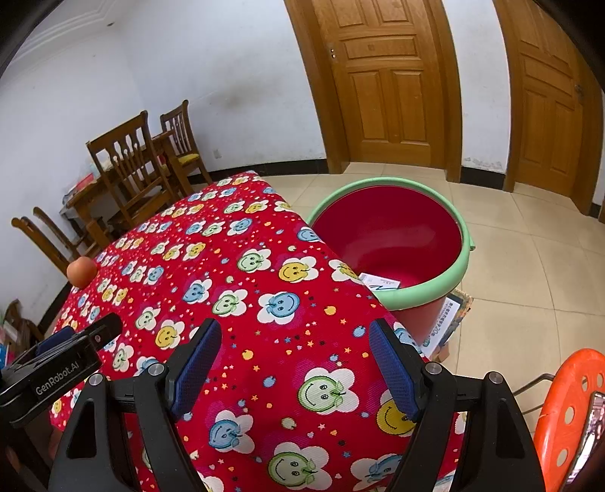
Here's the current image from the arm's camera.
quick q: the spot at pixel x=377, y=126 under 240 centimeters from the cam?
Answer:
yes
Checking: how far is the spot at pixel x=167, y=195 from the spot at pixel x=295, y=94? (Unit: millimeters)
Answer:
1106 millimeters
